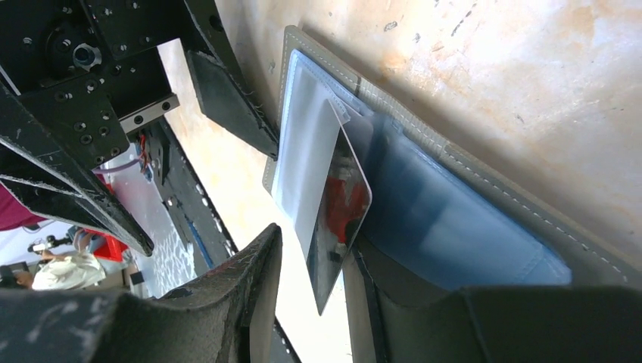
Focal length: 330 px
Looking at this photo, would you say point 515,327 is nearer to the camera than point 583,218? Write 1 for yes and 0 for no. Answer: 1
Tell which is farther away: point 63,94 or point 527,207. Answer: My answer is point 63,94.
Does point 612,212 sit beyond the 5 centimeters mark from the camera? Write 1 for yes and 0 for no. Answer: 1
Say how far point 612,212 is from point 387,144. A rough figure will do. Answer: I'd say 7 centimeters.
I'd like the distance from the camera to point 581,71. A rough figure will do. Answer: I'd say 8 centimeters.
What's the depth to point 387,144? A rough figure will do. Answer: About 12 centimeters from the camera.
Taking depth into account, what's the distance between point 527,207 and point 581,71? A rough figure will do. Answer: It's about 4 centimeters.
